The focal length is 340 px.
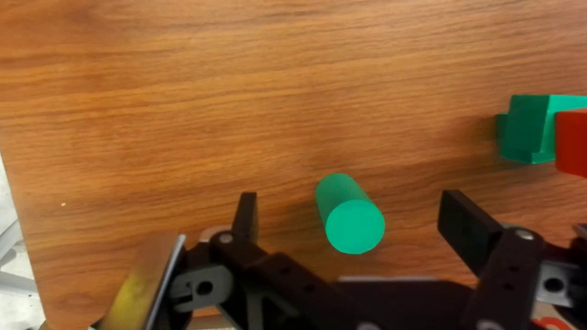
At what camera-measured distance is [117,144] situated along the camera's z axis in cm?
22.1

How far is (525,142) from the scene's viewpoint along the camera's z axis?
0.569 feet

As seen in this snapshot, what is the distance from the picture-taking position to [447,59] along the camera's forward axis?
212 mm

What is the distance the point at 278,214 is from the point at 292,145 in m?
0.049

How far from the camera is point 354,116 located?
218mm

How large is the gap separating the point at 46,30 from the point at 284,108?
6.05 inches

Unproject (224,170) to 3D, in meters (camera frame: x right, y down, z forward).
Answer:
(-0.047, 0.003, 0.224)

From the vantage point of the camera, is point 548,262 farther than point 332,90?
No

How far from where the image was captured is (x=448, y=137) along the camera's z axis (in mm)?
221

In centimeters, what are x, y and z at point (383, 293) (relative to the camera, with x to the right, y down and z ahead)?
(2.4, 3.4, 9.1)

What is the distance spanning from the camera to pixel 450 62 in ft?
0.698

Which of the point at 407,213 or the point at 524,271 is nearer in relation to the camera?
the point at 524,271

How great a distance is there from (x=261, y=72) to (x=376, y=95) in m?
0.075

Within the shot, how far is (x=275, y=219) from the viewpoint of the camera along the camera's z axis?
9.08 inches

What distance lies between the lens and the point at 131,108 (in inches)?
8.53

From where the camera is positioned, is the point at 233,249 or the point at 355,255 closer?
the point at 233,249

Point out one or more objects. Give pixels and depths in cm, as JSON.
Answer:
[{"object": "upright green cylinder", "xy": [356, 226], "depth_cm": 17.4}]

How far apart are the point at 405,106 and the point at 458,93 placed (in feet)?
0.113
